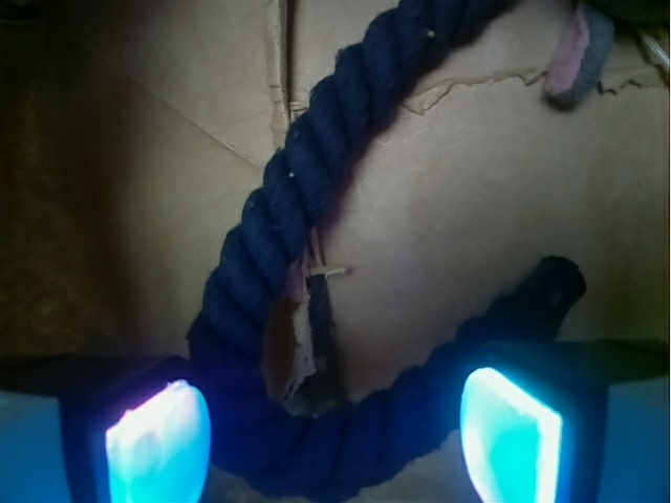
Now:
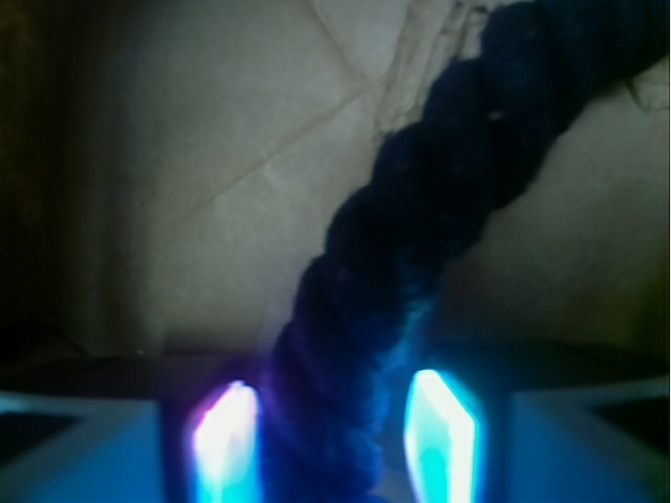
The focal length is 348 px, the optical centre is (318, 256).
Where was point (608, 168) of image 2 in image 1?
[416, 155]
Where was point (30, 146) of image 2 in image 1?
[93, 283]
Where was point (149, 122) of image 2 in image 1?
[161, 241]
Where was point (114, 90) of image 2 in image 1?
[134, 231]
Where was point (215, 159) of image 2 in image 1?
[206, 246]
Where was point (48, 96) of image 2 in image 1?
[94, 249]
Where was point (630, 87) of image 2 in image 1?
[405, 105]
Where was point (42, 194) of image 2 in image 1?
[111, 310]
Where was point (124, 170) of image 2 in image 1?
[156, 274]
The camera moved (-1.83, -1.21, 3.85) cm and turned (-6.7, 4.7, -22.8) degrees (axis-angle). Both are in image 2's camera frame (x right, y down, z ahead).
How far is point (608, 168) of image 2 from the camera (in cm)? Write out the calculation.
Same point in image 1: (416, 155)
Lens distortion: too large to triangulate
Depth ≈ 5.3 cm
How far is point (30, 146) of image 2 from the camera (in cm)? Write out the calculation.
Same point in image 1: (93, 283)
Lens distortion: too large to triangulate
Depth ≈ 7.9 cm
